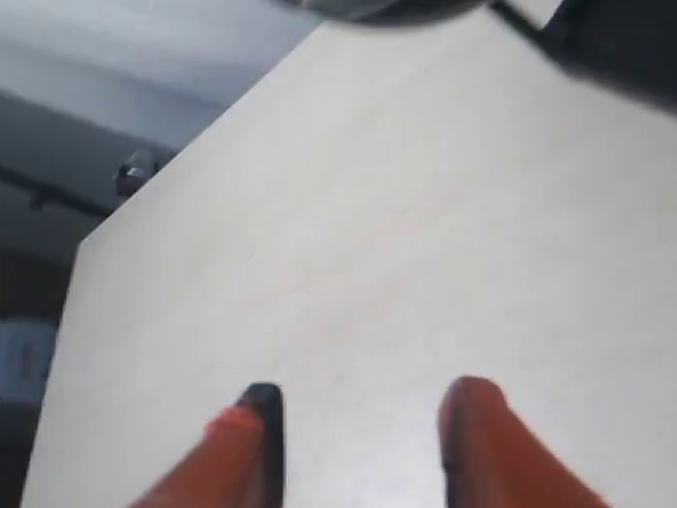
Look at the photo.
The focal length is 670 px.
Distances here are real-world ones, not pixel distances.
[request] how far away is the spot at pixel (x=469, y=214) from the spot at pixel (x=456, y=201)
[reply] 1.6 centimeters
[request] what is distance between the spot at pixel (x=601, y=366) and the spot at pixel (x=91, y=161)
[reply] 88.5 centimeters
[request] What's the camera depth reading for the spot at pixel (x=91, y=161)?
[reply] 102.1 centimeters
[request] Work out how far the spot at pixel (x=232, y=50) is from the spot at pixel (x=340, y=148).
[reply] 30.9 centimeters
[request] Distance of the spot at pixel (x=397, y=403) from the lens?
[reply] 40.7 centimeters
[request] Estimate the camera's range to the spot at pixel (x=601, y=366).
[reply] 30.9 centimeters
